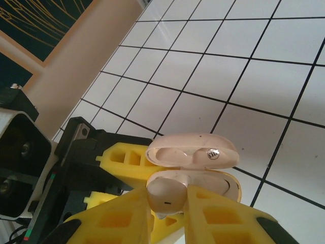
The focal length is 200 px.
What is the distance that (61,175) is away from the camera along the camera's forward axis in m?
0.130

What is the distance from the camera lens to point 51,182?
5.09 inches

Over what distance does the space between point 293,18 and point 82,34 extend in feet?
1.775

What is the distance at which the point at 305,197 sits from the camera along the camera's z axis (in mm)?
241

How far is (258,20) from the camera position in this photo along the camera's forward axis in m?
0.405

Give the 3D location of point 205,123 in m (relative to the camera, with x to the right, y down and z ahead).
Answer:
(0.075, -0.001, 0.352)

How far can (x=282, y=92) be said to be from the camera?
31.4 centimetres

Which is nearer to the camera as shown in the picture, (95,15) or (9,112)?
(9,112)

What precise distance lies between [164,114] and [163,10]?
0.366 meters

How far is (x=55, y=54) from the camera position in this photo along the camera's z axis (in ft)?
1.843

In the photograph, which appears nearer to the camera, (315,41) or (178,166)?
(178,166)

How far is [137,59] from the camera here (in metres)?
0.536

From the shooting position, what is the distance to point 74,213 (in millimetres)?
116

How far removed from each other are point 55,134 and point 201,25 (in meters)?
0.481

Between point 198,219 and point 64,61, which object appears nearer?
point 198,219

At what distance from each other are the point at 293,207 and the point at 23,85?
635 mm

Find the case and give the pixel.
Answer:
(213, 180)

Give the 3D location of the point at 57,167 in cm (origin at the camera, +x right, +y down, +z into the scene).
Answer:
(-7.4, 3.0, 14.0)
